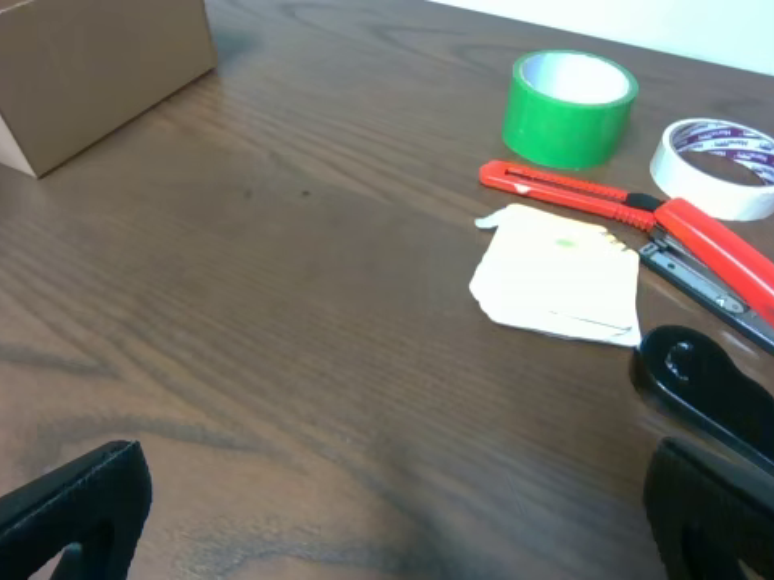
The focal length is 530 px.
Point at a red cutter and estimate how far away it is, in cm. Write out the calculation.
Location: (697, 255)
Edge pixels: (649, 266), (688, 201)
Size in the image = √((688 - 649)² + (266 - 201)²) = 76 px
True size ≈ 4.2 cm
Depth = focal length × true size / size in the image = 530 × 4.2 / 76 = 29.3 cm
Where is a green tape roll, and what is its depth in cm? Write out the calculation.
Location: (547, 110)
Edge pixels: (509, 100), (625, 119)
Size in the image = √((625 - 509)² + (119 - 100)²) = 118 px
True size ≈ 8.0 cm
Depth = focal length × true size / size in the image = 530 × 8.0 / 118 = 35.9 cm
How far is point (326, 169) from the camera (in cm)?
36.9
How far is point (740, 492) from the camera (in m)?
0.070
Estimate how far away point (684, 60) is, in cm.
50.9
